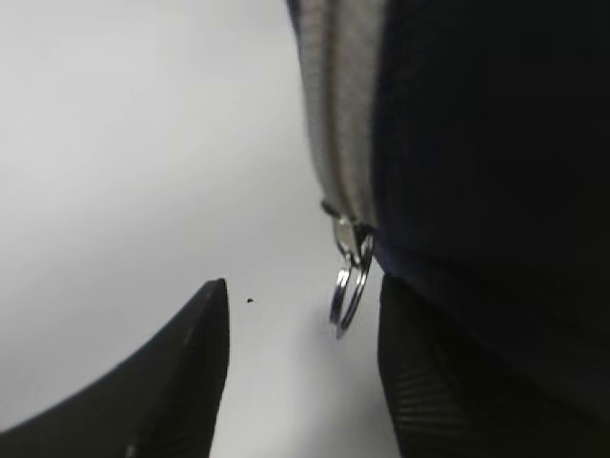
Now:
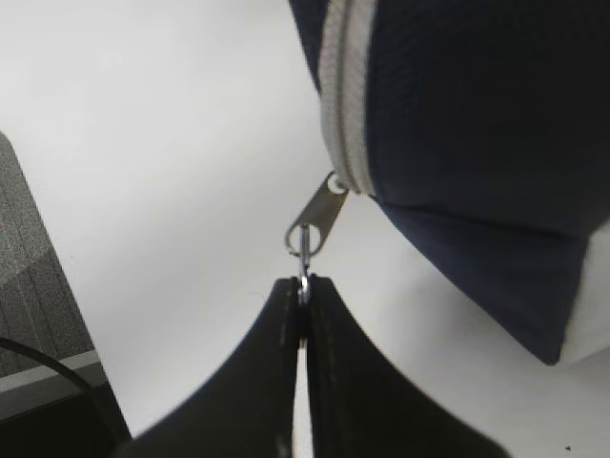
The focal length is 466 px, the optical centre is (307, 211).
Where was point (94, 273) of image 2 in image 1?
[12, 291]
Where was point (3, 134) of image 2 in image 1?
out of view
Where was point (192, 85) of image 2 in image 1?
[168, 89]
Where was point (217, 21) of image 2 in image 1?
[209, 26]
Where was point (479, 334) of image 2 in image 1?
hidden
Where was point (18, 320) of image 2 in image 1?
out of view
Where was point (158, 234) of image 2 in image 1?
[97, 253]
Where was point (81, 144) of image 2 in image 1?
[31, 139]
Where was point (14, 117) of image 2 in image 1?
out of view
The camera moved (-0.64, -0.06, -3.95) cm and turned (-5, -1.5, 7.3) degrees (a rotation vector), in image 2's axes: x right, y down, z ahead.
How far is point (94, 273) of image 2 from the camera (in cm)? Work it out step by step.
Match in image 1: (12, 291)
Lens distortion: small
Corrected for the turn = (12, 291) rotated by (5, 1.5, -7.3) degrees = (42, 284)
Disparity in x = 42 - 94 = -52 px
Pixels from centre = 42 - 307 = -265 px
Depth = (focal length * move right - pixels from centre * move ahead) / disparity = (466 * (-0.64) - (-265) * (-3.95)) / (-52) = (-298.24 - 1046.75) / (-52) = -1344.99 / (-52) = 25.9 cm
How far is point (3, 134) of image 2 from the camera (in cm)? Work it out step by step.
Match in image 1: out of view, so can't triangulate
Depth ~ 30.8 cm
